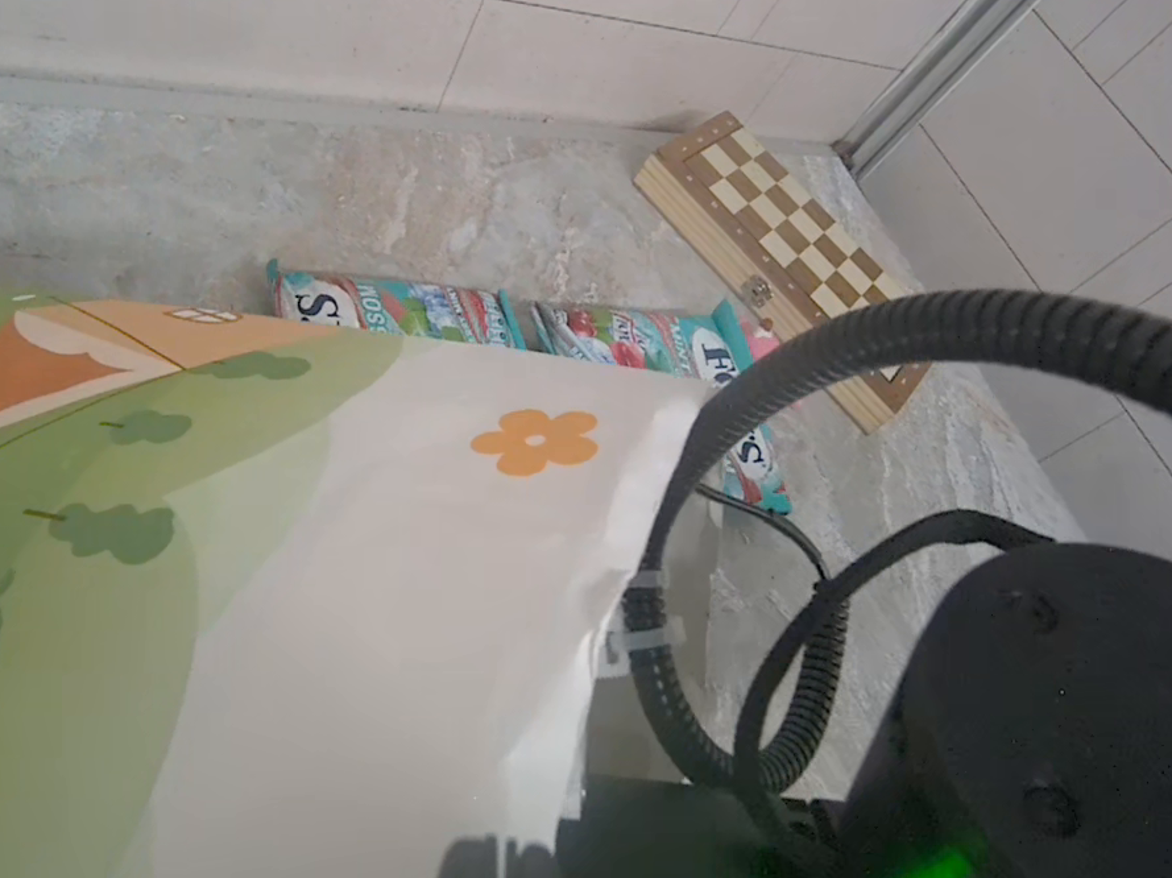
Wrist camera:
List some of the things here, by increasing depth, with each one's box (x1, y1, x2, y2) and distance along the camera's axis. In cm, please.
1. teal snack package: [268, 260, 529, 349]; 46.3 cm
2. wooden chess board: [634, 112, 925, 431]; 64.8 cm

